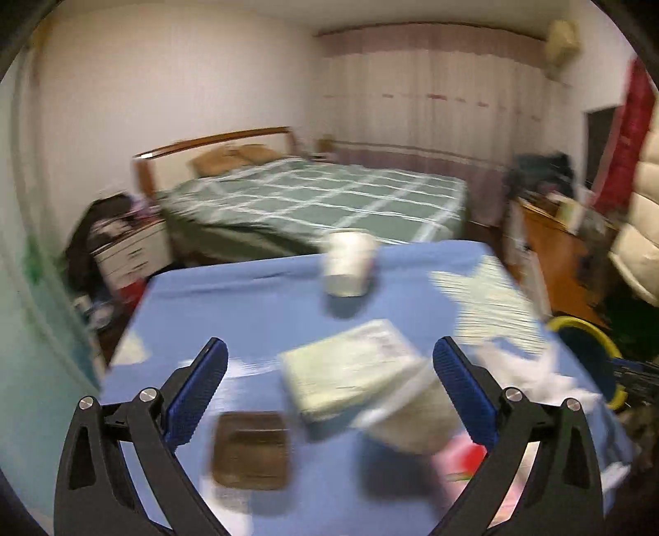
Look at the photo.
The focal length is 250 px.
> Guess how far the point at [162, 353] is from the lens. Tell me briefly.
Estimated at 268mm.
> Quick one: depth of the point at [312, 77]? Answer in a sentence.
Its depth is about 2778mm.
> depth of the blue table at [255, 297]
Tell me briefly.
About 360mm.
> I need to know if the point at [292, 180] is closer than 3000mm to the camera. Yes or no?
Yes.
